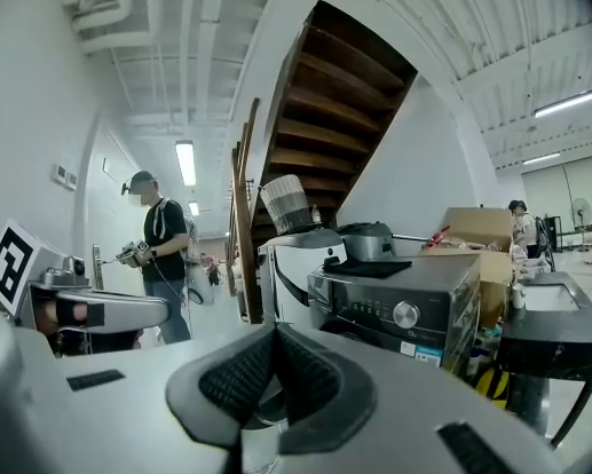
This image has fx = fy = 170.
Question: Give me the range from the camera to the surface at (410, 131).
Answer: The surface at (410, 131) appears at a camera distance of 1.46 meters.

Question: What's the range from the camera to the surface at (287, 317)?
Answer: Judging by eye, the surface at (287, 317) is 1.15 meters from the camera.

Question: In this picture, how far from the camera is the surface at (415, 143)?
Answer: The distance from the camera to the surface at (415, 143) is 1.47 meters.

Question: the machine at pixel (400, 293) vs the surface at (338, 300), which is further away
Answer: Of the two, the machine at pixel (400, 293) and the surface at (338, 300), the farther is the surface at (338, 300).

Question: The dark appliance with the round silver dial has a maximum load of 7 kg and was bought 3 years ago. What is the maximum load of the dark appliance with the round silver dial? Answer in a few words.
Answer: 7 kg

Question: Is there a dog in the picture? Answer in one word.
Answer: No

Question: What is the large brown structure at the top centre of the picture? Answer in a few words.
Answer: a wooden staircase

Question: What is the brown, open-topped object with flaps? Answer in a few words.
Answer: a cardboard box

